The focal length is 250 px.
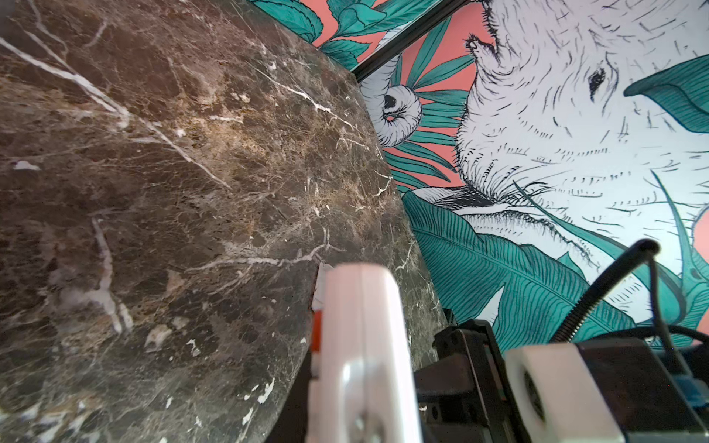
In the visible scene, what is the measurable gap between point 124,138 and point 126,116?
0.019m

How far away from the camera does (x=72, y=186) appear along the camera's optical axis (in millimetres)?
159

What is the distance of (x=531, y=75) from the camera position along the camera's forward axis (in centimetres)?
58.5

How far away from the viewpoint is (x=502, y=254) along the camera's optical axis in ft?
2.195

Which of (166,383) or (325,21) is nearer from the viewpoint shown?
(166,383)

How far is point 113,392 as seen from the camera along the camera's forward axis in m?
0.146

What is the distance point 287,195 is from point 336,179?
13.4 cm

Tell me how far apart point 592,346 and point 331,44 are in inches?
27.44

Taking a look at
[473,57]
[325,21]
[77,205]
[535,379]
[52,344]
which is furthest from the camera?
[473,57]

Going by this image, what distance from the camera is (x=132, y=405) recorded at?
0.494 ft

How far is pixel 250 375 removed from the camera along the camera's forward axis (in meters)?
0.213

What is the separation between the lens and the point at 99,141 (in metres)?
0.178

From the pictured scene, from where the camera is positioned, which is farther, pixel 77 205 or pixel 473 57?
pixel 473 57

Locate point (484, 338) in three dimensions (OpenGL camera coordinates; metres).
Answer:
(0.097, -0.083, -0.175)

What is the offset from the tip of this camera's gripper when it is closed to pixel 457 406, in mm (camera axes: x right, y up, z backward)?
(73, -68, -69)

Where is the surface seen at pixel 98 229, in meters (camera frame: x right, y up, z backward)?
(-0.163, -0.010, -0.163)

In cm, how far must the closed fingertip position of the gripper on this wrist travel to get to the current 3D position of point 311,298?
21.5

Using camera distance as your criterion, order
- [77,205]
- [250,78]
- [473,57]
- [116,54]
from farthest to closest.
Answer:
[473,57]
[250,78]
[116,54]
[77,205]

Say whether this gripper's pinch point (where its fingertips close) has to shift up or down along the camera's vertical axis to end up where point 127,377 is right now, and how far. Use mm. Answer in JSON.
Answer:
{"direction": "down", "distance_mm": 43}

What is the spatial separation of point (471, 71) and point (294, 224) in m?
0.619

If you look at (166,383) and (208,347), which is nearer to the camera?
(166,383)

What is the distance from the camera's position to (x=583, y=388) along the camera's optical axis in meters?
0.091

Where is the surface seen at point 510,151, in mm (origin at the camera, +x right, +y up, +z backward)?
(411, 145, -627)

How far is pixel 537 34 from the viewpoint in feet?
1.874

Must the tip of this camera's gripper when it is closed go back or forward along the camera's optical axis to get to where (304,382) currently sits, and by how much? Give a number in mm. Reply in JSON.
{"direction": "back", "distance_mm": 22}

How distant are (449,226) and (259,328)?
24.42 inches

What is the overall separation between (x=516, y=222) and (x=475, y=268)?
15.7 centimetres
